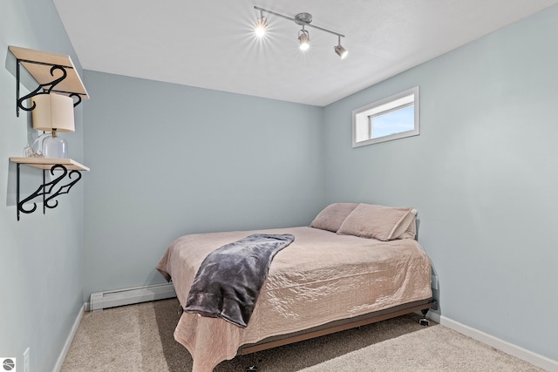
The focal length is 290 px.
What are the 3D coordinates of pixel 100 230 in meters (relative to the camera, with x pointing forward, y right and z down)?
(3.10, -1.90, 0.47)

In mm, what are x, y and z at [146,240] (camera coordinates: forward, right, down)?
(3285, -1494, 611)

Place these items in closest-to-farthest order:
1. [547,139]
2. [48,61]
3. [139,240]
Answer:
1. [48,61]
2. [547,139]
3. [139,240]

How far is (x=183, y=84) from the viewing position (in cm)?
347

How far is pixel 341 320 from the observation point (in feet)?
7.34

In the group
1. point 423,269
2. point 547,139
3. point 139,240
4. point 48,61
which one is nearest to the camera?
point 48,61

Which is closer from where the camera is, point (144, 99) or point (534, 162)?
point (534, 162)

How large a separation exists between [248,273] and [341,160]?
2.57 meters

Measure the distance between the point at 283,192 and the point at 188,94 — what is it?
1.77 m

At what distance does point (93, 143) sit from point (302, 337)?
2.81 m

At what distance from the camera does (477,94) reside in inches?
95.7

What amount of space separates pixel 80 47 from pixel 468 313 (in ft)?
13.4

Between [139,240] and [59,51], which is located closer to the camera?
[59,51]

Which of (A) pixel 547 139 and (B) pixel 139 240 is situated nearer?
(A) pixel 547 139

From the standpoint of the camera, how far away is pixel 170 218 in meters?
3.40

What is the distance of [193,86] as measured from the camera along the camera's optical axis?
353cm

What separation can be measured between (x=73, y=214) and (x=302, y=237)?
6.97 ft

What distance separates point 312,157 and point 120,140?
8.28 feet

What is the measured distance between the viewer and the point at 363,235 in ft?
9.70

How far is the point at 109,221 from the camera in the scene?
123 inches

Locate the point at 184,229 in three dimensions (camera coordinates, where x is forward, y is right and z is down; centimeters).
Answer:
(346, -113, 52)

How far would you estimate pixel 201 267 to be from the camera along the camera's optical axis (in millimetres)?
1961

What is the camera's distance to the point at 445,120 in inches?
105
